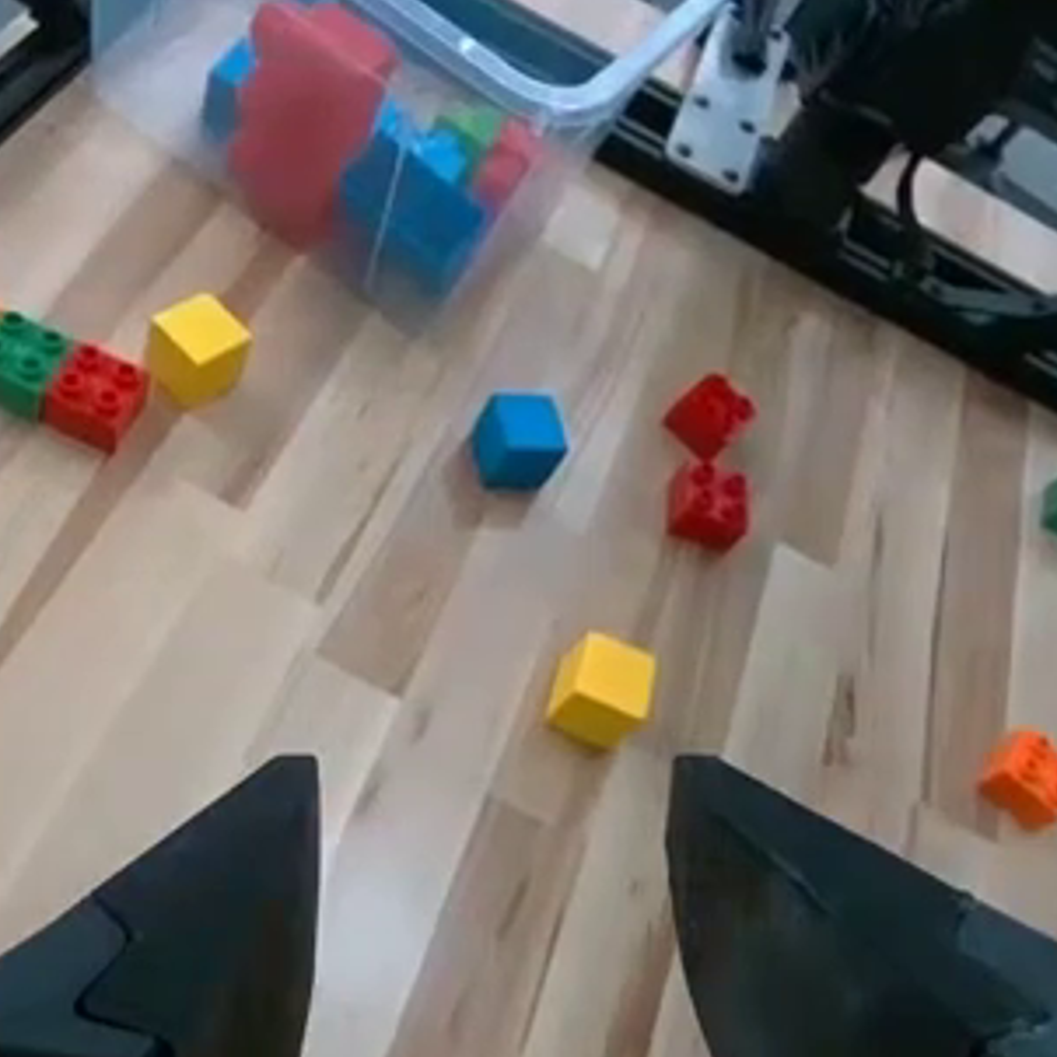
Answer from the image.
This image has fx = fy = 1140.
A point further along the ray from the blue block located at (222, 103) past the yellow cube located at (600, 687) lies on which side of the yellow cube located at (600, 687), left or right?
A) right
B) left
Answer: A)
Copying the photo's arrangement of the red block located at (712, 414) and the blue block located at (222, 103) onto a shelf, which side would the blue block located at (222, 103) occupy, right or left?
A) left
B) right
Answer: A)
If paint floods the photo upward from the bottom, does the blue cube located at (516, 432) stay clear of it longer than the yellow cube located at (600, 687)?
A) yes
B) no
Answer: A)
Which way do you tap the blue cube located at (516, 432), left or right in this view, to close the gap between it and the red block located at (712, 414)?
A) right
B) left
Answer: A)
